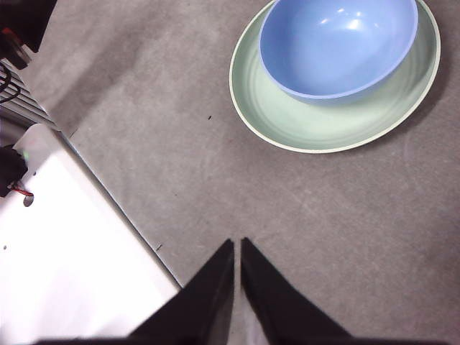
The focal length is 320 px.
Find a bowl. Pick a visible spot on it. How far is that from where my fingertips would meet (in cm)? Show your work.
Where the fingertips would meet: at (238, 249), depth ≈ 12.3 cm
Bowl: at (338, 44), depth ≈ 34.0 cm
Ahead = object depth − fingertip depth = 34.0 − 12.3 = 21.7 cm
Right of the fingertips ≈ 10.6 cm
Down from the fingertips ≈ -16.2 cm
Total distance = √(ahead² + right² + down²) = √(21.7² + 10.6² + (-16.2)²) = 29.1 cm
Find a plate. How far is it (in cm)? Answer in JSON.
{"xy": [316, 122], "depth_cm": 32.6}
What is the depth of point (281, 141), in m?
0.32
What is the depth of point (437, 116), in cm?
28.8
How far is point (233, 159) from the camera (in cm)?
35.3
